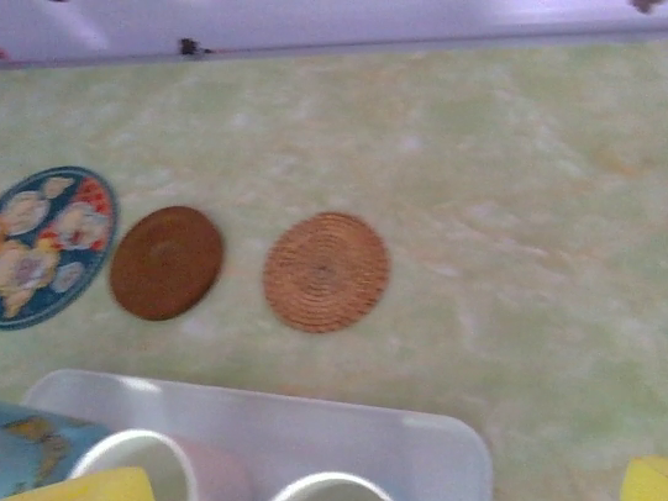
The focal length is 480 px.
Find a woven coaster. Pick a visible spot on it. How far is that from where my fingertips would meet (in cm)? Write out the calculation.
Where the fingertips would meet: at (386, 485), depth ≈ 9.3 cm
Woven coaster: at (329, 265), depth ≈ 39.9 cm
Ahead = object depth - fingertip depth = 39.9 - 9.3 = 30.6 cm
Right of the fingertips ≈ -4.2 cm
Down from the fingertips ≈ -6.2 cm
Total distance = sqrt(ahead^2 + right^2 + down^2) = sqrt(30.6^2 + (-4.2)^2 + (-6.2)^2) = 31.5 cm
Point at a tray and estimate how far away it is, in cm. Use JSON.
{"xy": [427, 459], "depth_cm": 32.7}
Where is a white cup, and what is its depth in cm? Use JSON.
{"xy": [199, 481], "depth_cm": 25.3}
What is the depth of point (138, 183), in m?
0.48
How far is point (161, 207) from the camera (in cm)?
46.5
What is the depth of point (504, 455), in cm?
32.2
